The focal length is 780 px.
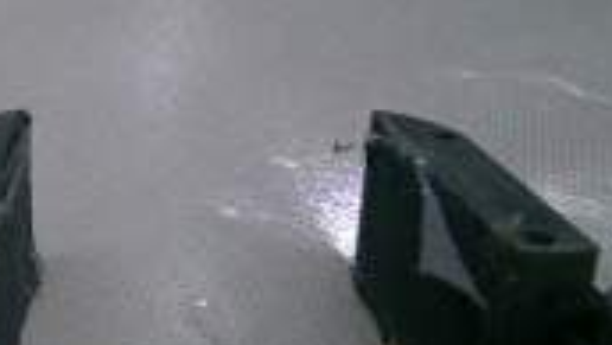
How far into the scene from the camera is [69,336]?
0.094m

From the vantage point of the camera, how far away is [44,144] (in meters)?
0.132

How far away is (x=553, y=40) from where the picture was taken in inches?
7.77

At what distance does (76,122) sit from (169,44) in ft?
0.117

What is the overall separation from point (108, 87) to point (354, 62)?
55 mm

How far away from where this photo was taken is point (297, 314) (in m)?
0.105

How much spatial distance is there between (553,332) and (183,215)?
0.059 meters

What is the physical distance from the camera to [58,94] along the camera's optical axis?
14.8cm

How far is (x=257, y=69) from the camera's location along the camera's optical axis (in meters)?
0.168

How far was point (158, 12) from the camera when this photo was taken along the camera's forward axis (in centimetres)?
17.6

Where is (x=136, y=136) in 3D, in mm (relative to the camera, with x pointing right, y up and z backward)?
(-31, 7, -140)

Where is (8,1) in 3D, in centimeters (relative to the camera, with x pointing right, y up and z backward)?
(-6.8, 3.9, -16.7)

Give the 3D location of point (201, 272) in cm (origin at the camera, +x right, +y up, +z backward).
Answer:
(-1.5, -1.4, -10.8)

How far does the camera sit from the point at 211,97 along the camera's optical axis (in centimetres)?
15.9

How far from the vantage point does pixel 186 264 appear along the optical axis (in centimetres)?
10.9
